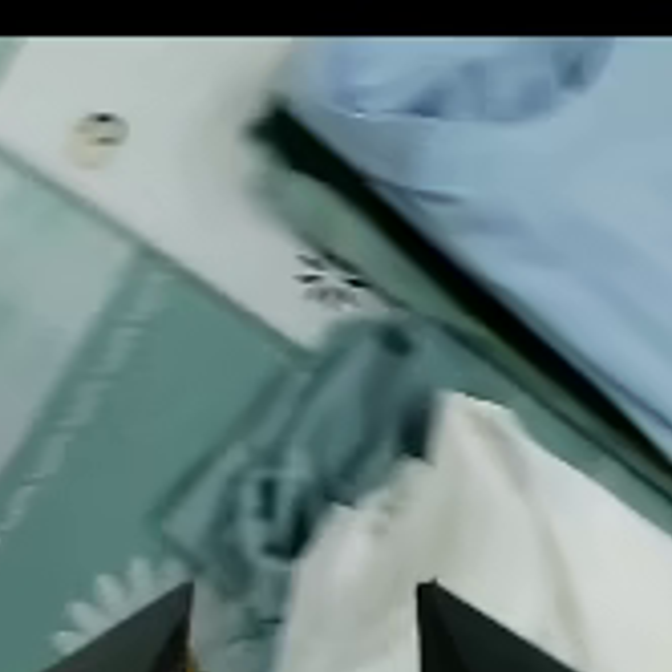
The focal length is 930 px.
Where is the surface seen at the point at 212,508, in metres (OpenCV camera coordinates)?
(-0.065, 0.090, 0.479)

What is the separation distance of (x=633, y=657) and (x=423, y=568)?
0.351ft

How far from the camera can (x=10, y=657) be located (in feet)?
1.561

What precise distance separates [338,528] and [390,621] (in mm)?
53

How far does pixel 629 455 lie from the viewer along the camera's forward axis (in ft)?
1.596

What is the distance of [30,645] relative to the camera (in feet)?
1.559

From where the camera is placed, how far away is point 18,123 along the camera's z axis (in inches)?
21.47

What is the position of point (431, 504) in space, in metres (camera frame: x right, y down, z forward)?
(0.047, 0.083, 0.454)

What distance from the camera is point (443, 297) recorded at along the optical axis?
0.498 metres

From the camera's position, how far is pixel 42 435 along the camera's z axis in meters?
0.499

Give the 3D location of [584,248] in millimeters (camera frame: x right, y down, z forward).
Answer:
(123, -43, 473)

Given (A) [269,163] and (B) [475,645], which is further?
(A) [269,163]

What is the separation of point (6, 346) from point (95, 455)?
0.083 m

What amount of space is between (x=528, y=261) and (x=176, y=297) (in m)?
0.188

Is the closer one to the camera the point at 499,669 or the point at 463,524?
the point at 499,669

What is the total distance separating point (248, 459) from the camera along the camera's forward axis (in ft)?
1.594

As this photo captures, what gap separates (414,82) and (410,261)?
0.295ft

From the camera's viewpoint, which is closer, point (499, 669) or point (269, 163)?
point (499, 669)

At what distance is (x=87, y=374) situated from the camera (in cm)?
50.5

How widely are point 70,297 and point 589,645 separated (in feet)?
1.074

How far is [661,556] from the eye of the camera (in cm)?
44.9
